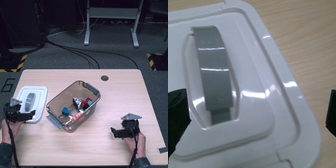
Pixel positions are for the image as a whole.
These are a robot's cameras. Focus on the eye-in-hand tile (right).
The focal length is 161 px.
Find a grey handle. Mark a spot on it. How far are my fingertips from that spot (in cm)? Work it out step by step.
Where the fingertips would meet: at (257, 99), depth ≈ 11.4 cm
Grey handle: at (214, 79), depth ≈ 13.8 cm
Forward = object depth - fingertip depth = 13.8 - 11.4 = 2.4 cm
Right of the fingertips ≈ -3.5 cm
Down from the fingertips ≈ -1.5 cm
Straight-line distance = sqrt(forward^2 + right^2 + down^2) = sqrt(2.4^2 + (-3.5)^2 + (-1.5)^2) = 4.5 cm
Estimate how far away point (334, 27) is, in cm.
22.6
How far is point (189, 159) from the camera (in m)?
0.131
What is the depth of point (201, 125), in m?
0.143
